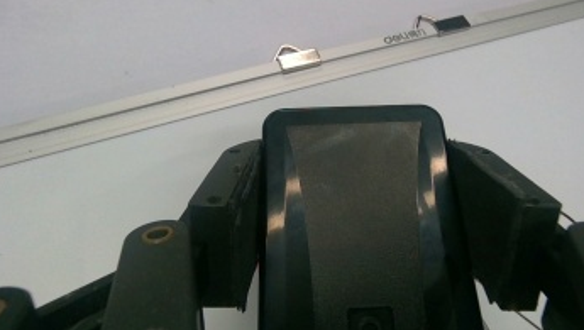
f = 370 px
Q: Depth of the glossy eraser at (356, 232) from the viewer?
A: The glossy eraser at (356, 232) has a depth from the camera of 3.2 inches.
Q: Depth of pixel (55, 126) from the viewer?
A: Pixel (55, 126) has a depth from the camera of 6.0 inches.
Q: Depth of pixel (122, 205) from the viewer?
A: Pixel (122, 205) has a depth from the camera of 5.5 inches.
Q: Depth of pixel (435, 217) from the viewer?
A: Pixel (435, 217) has a depth from the camera of 3.2 inches.
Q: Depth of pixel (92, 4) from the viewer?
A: Pixel (92, 4) has a depth from the camera of 7.9 inches.
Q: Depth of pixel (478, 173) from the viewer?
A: Pixel (478, 173) has a depth from the camera of 3.2 inches.
